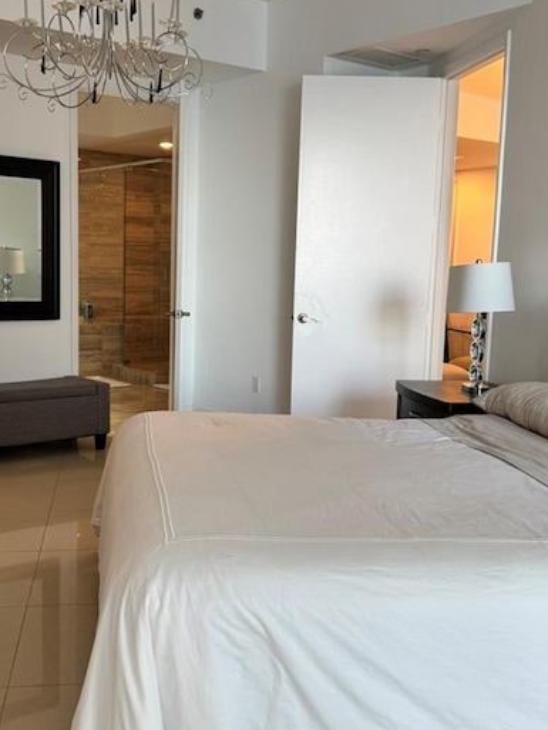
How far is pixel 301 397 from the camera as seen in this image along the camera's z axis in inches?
201

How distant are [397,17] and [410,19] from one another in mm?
95

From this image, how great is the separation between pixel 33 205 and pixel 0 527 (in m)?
2.40

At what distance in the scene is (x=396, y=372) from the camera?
16.7 feet

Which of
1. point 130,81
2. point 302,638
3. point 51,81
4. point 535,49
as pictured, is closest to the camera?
point 302,638

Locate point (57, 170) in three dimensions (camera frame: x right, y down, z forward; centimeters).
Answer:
(-146, -132, 530)

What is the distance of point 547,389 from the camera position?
314 cm

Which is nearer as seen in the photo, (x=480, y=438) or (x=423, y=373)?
(x=480, y=438)

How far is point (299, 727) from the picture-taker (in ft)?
5.18

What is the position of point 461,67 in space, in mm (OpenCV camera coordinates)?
(1110, -1773, 4896)

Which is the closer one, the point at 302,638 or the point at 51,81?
the point at 302,638

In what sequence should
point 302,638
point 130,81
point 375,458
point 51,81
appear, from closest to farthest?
point 302,638, point 375,458, point 130,81, point 51,81

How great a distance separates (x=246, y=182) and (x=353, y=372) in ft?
5.35

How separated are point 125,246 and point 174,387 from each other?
117 inches

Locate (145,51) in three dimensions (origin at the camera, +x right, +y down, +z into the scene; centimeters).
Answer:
(-48, -117, 297)

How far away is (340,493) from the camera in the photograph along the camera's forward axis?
2.13 m

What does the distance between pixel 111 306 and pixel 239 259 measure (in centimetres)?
314

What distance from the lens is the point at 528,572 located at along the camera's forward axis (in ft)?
5.51

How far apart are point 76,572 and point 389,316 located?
2.69 meters

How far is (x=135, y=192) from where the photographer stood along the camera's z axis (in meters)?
8.52

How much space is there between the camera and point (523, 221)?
4163 mm

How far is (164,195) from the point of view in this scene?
341 inches

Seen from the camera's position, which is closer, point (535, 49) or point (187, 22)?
point (535, 49)
